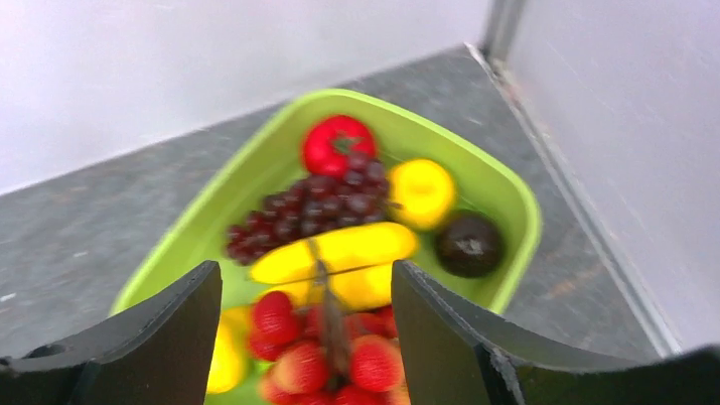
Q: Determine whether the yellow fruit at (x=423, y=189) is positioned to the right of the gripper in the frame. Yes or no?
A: yes
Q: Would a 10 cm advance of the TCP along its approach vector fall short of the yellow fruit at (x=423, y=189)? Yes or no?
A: yes
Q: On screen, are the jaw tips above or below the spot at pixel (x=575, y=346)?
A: above
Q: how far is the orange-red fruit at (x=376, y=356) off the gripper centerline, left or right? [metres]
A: right: 0.045 m
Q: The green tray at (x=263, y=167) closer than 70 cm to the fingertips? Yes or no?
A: yes
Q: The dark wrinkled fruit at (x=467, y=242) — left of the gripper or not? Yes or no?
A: no
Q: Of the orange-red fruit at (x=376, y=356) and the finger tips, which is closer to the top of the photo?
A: the finger tips
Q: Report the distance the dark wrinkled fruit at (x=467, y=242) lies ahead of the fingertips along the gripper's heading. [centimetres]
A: 15.1 cm
